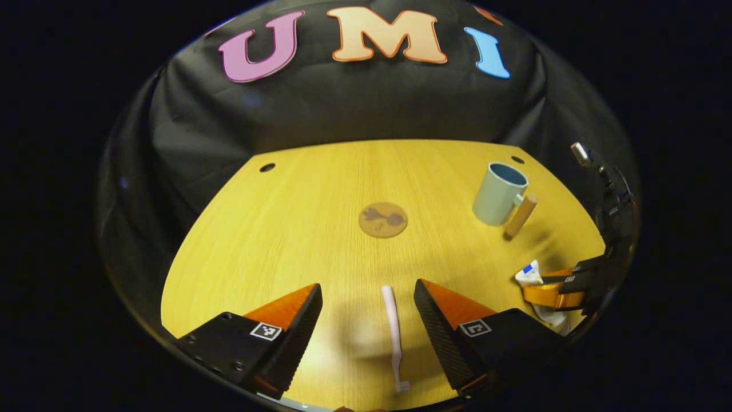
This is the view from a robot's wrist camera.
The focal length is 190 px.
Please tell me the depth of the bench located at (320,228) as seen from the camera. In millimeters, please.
273

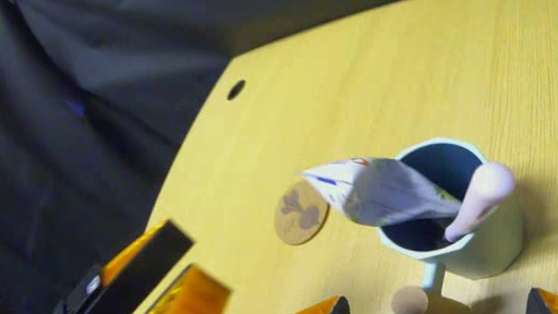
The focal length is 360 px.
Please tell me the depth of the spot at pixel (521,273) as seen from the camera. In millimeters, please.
194

